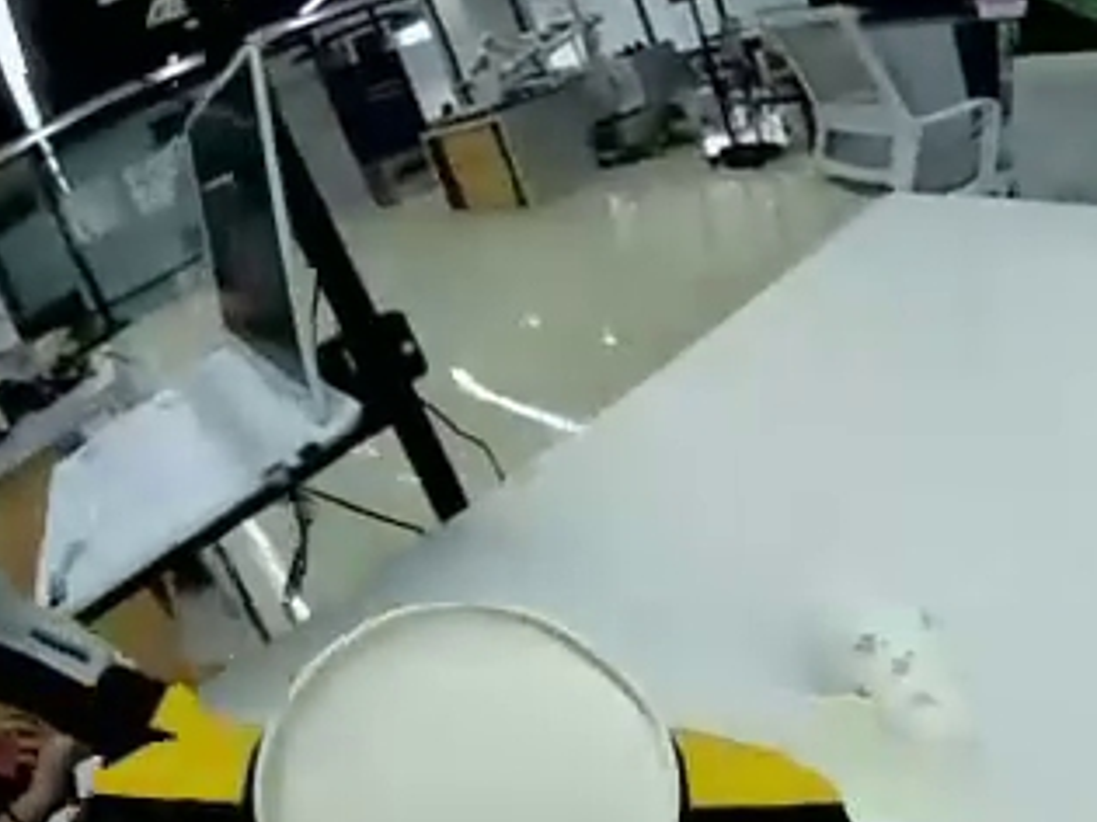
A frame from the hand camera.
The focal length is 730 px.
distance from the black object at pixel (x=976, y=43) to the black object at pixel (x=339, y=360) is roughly 370.2 cm
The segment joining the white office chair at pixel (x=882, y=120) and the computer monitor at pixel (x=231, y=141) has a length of 167.4 cm.
